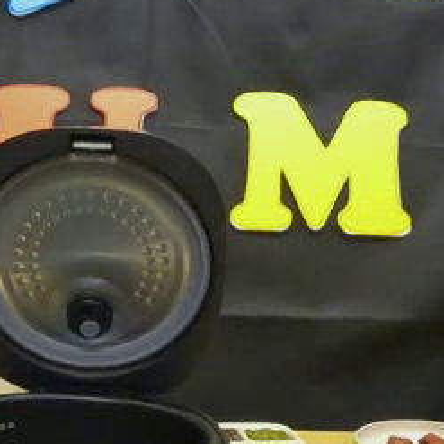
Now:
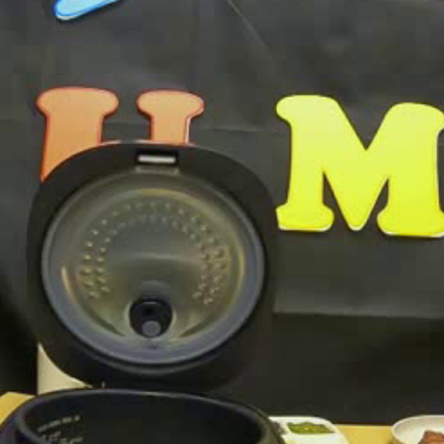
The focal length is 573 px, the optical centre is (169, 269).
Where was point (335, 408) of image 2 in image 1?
[292, 414]
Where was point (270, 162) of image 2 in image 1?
[226, 161]
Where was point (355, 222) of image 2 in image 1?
[313, 221]
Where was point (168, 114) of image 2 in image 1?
[121, 111]
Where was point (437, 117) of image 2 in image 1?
[399, 115]
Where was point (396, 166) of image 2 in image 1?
[356, 164]
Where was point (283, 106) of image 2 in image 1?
[240, 103]
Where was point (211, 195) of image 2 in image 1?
[153, 185]
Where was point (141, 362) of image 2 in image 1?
[78, 365]
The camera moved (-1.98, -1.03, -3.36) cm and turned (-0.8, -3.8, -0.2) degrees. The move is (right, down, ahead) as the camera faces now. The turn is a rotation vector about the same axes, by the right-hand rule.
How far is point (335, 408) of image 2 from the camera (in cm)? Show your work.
Same point in image 1: (292, 414)
Lens distortion: too large to triangulate
Depth by eye ≈ 105.1 cm
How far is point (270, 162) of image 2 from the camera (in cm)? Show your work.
Same point in image 1: (226, 161)
Lens distortion: too large to triangulate
Depth by eye ≈ 107.0 cm
